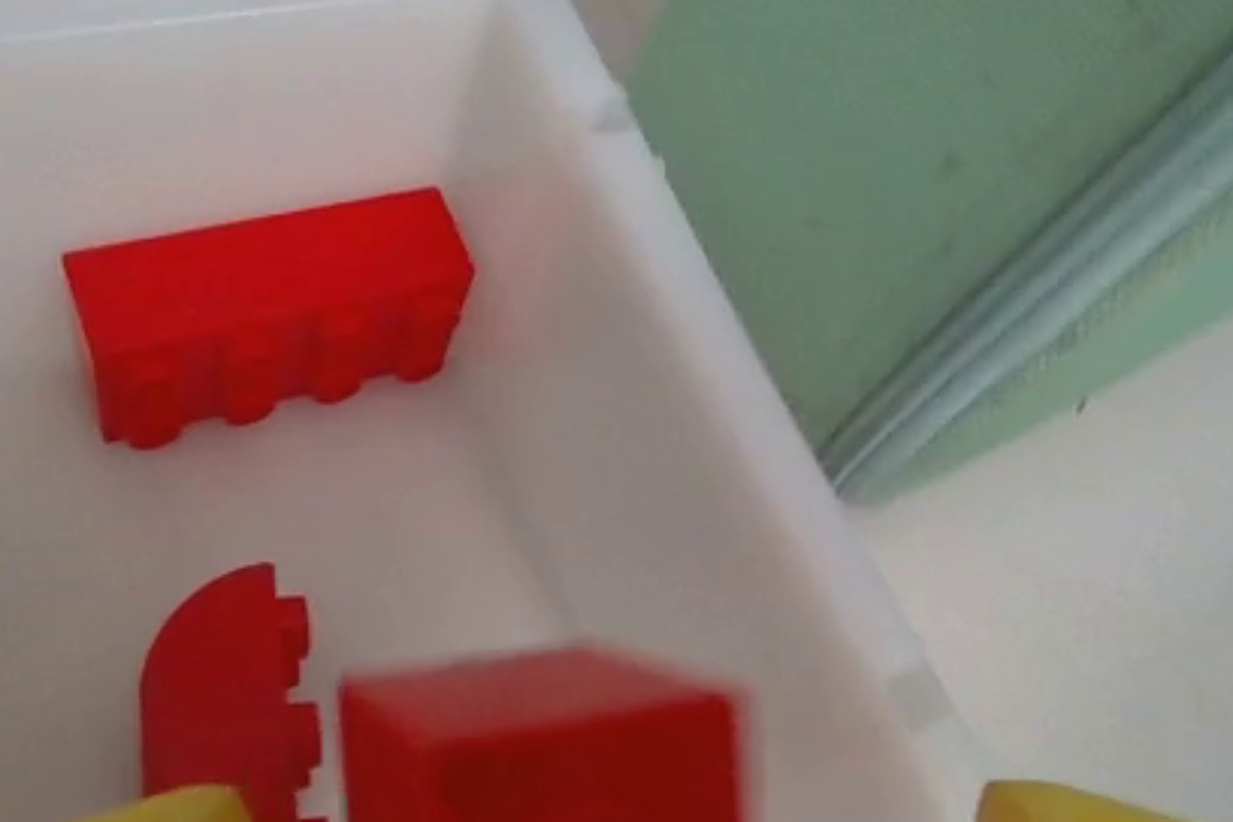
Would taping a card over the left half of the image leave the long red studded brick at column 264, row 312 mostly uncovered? No
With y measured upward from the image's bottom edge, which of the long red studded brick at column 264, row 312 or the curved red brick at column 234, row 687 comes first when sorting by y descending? The long red studded brick
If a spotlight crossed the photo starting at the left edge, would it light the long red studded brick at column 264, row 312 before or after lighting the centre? Before
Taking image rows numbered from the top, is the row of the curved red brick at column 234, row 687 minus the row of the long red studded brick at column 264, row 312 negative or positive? Positive
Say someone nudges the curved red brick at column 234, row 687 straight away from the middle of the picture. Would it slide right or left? Left
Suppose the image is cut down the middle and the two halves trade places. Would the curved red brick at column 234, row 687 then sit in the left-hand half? No
